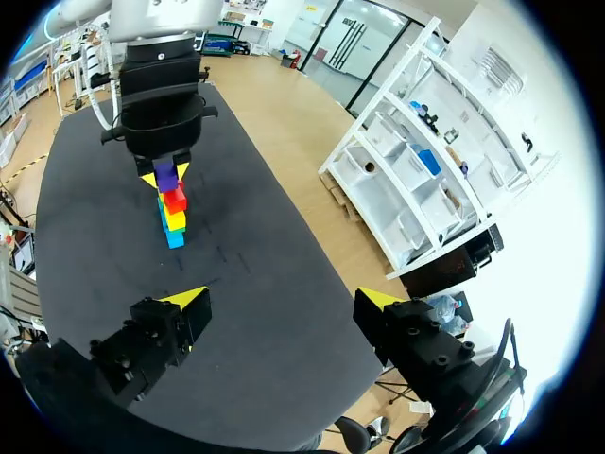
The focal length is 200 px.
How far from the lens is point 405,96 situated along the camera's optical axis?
1.24 metres

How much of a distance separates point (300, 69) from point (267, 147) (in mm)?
2663

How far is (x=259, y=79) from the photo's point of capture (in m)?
2.31

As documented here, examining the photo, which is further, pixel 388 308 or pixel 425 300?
pixel 425 300

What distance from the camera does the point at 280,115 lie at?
199.6cm

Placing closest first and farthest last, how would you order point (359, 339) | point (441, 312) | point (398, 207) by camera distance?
point (359, 339), point (441, 312), point (398, 207)

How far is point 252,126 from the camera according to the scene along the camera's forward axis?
1.74 metres

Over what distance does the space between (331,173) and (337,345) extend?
1.51 metres

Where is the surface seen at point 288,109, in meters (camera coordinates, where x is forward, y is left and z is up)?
(2.144, 0.011, 1.335)

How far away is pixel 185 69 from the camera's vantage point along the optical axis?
11.4 centimetres

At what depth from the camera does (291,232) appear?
0.46 meters

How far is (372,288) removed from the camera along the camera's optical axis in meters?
1.37

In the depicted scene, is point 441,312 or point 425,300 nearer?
point 441,312

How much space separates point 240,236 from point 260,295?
126 mm

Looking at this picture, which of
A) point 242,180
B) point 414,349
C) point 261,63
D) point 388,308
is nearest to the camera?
point 414,349

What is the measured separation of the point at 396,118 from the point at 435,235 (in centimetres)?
103.5

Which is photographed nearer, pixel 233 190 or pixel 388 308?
pixel 388 308

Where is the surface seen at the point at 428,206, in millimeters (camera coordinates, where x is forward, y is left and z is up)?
(1107, -932, 91)

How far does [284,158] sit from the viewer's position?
66.14 inches

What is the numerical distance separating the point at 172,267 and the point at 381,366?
52.6 centimetres

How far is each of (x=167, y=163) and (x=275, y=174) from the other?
1350 mm

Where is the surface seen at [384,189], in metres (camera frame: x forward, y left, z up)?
(1.752, -0.905, 0.293)

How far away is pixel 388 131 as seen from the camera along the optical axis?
1144 mm
